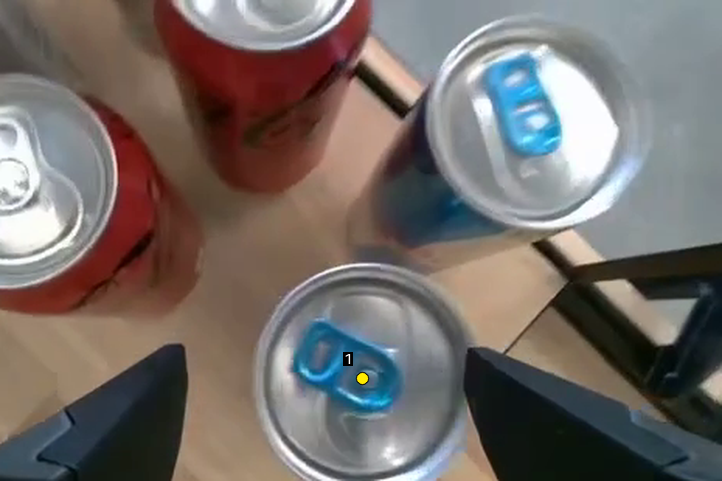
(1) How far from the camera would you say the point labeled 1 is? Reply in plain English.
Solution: Looks like 0.116 metres.
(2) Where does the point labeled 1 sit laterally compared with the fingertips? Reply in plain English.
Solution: 0.006 metres to the right.
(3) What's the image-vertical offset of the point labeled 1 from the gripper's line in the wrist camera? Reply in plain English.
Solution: 0.006 metres down.
